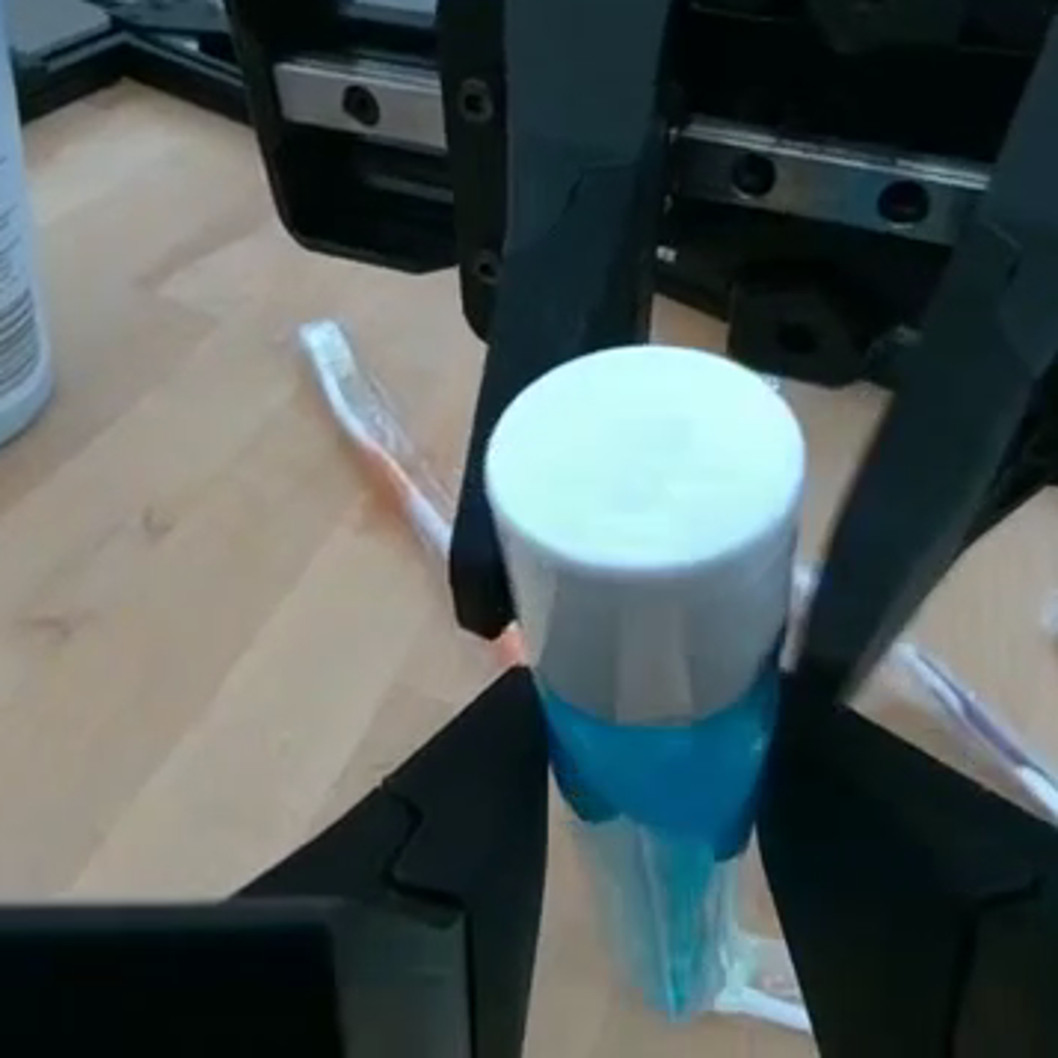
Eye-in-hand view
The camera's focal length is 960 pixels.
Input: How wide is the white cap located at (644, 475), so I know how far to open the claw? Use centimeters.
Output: Around 2.0 centimeters across.
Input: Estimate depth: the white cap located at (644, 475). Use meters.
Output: Roughly 0.066 meters from the viewpoint.
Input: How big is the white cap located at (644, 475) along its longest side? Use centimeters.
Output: Around 2.8 centimeters long.
